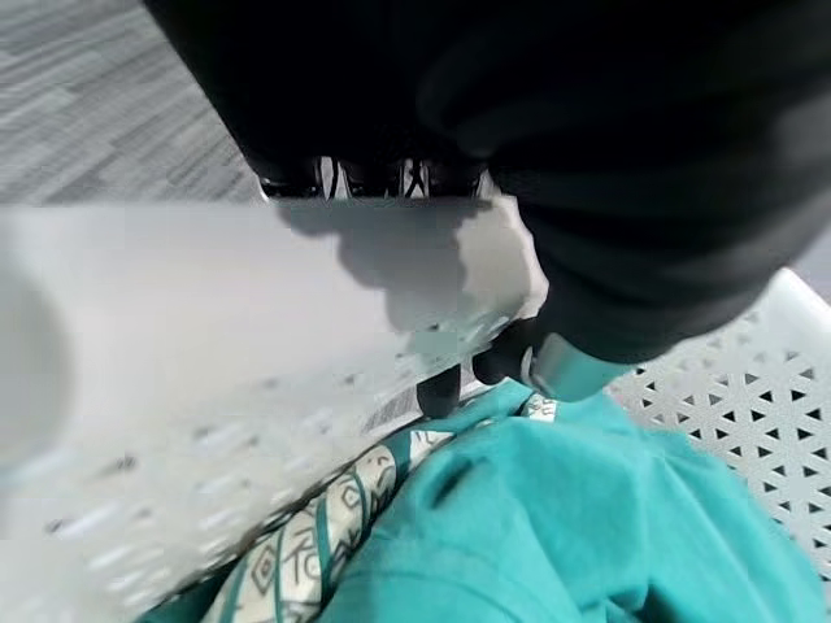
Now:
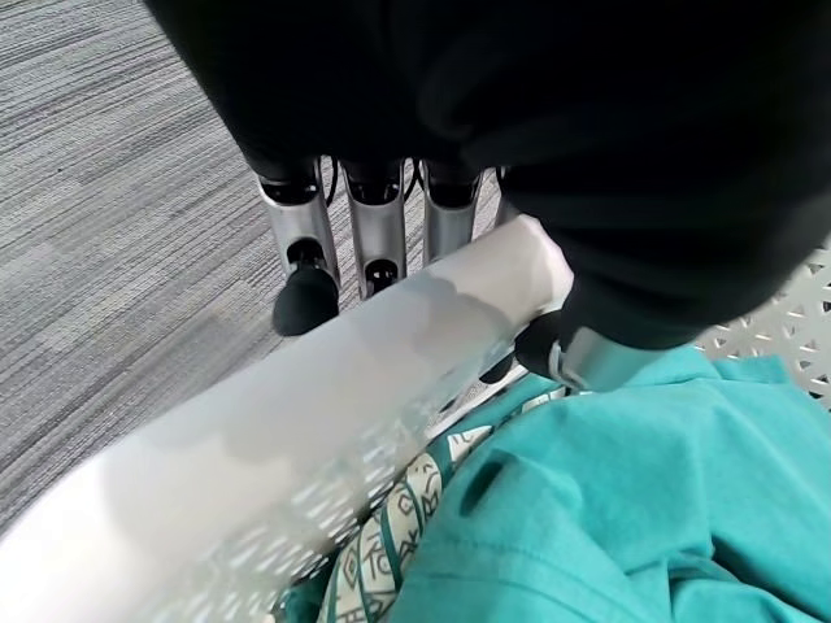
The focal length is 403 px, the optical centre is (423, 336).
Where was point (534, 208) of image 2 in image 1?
on the gripper
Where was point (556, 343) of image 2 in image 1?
on the gripper
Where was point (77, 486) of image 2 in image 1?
out of view
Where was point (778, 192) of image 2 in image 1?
on the gripper
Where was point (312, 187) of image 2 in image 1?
on the gripper
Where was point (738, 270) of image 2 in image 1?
on the gripper
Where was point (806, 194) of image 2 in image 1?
on the gripper
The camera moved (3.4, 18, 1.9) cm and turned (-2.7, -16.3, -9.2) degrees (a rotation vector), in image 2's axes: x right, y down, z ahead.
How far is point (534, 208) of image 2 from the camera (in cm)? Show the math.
Same point in image 1: it moves with the camera, so can't triangulate
Depth by eye ~ 6.2 cm
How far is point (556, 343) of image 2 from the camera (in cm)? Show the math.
Same point in image 1: it moves with the camera, so can't triangulate
Depth by eye ~ 9.9 cm
